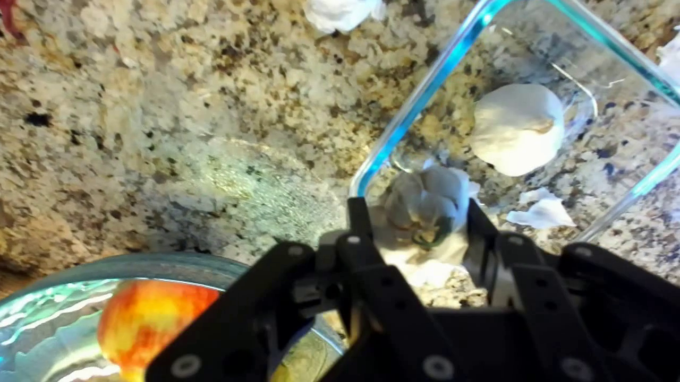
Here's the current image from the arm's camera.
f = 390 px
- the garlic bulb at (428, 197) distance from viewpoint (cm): 14.6
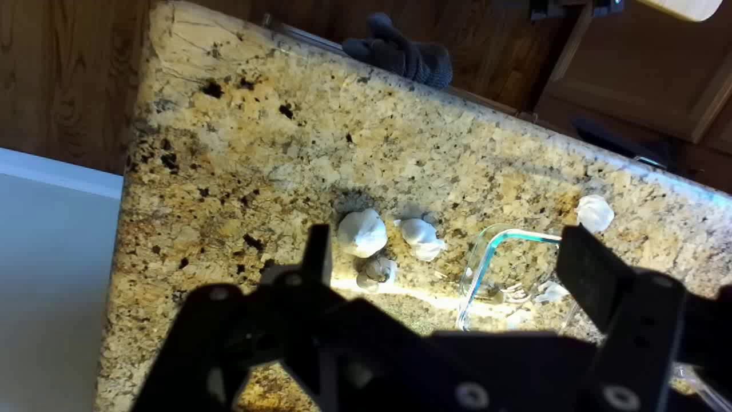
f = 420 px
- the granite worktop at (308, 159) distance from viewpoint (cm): 49.3
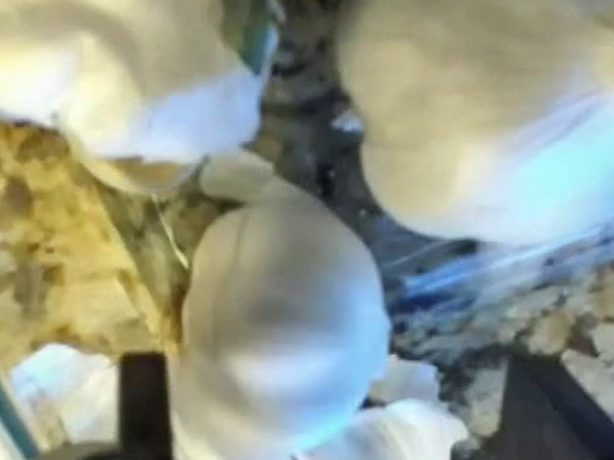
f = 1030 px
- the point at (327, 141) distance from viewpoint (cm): 20.2
